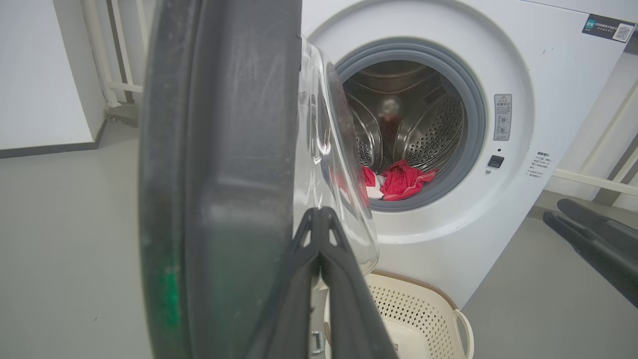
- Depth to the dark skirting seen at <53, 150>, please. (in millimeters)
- Measured from the camera, the dark skirting seen at <53, 150> is 1280 millimeters away.
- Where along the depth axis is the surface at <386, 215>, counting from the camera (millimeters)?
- The distance from the camera to the surface at <386, 215> is 567 millimeters.
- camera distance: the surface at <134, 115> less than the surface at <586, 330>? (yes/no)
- no
